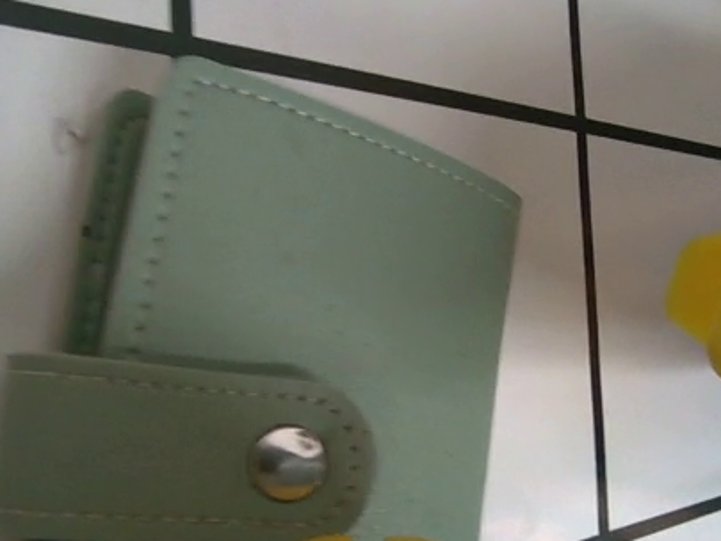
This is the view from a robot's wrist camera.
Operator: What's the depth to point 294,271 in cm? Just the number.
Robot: 10.3
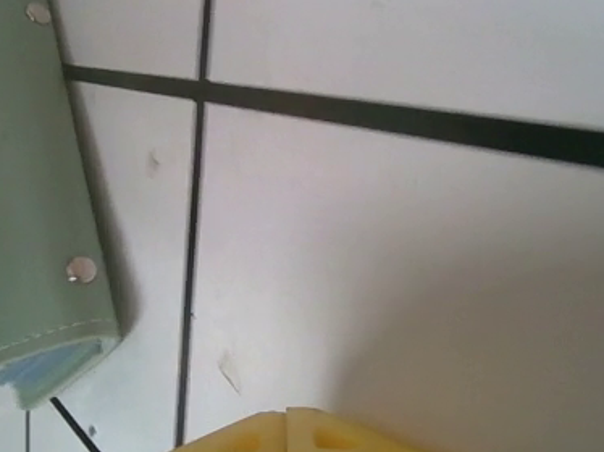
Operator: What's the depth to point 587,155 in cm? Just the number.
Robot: 6.5
